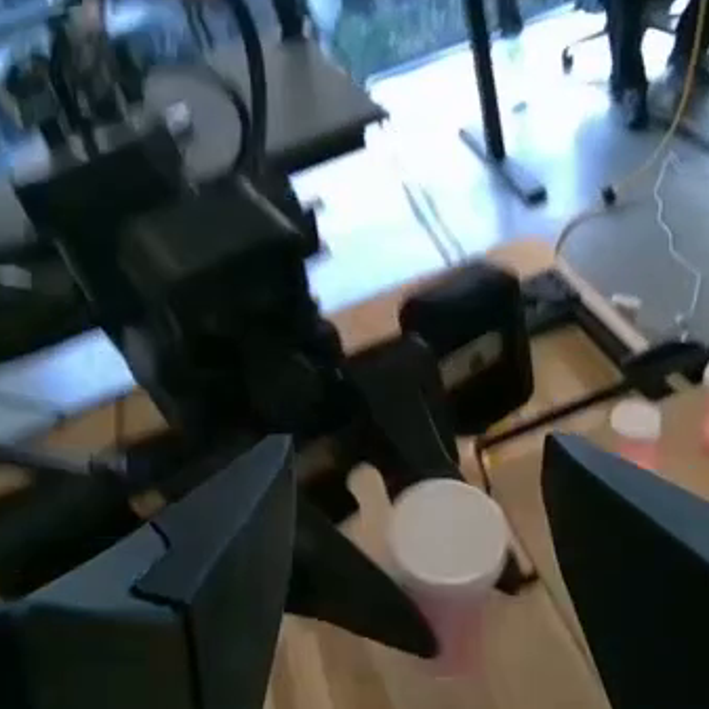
Query: What's the planar correction from the current tool axis to the white cap at (447, 522) (m)?
Result: Right 0.008 metres; down 0.037 metres
Query: fingertips to the white cap at (447, 522), forward component along the approach axis only (m)?
Result: 0.035 metres
